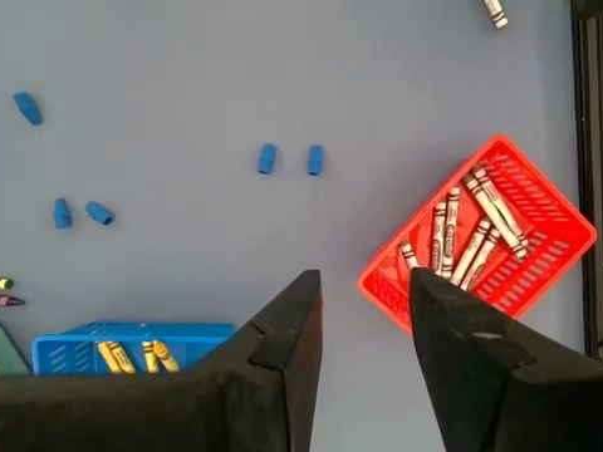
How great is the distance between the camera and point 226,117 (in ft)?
1.109

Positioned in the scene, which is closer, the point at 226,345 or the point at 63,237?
the point at 226,345

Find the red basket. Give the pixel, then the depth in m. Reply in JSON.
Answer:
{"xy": [547, 245], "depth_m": 0.324}

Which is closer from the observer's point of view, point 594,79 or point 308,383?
point 308,383

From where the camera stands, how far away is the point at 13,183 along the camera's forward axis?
34.8 centimetres

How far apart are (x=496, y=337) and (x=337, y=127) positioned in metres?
0.289

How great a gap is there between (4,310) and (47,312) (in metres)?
0.036

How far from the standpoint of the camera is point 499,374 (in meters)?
0.060

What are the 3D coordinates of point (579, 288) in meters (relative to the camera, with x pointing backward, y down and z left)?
(-0.357, 0.057, -0.253)

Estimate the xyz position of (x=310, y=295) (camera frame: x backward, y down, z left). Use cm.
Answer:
(-8.7, 1.5, -0.2)

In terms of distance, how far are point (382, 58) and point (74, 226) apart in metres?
0.290

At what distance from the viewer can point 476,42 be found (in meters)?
0.326

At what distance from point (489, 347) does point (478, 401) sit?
0.40 inches

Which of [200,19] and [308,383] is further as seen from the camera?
[200,19]

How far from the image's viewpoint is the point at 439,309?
8.2cm

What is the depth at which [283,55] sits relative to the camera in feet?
1.082

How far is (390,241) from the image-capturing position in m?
0.314

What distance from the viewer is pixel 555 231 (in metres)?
0.319
